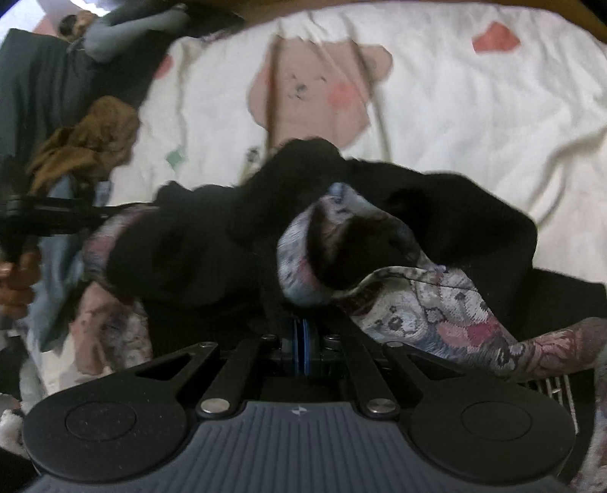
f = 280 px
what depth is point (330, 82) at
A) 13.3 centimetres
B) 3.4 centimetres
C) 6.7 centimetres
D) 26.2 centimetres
D
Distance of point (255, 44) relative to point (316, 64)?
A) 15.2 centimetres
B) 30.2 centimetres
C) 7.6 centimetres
A
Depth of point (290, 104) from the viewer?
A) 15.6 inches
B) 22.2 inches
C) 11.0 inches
C
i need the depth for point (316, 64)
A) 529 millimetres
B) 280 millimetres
B
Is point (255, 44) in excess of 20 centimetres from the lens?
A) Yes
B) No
A
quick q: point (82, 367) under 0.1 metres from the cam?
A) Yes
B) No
B
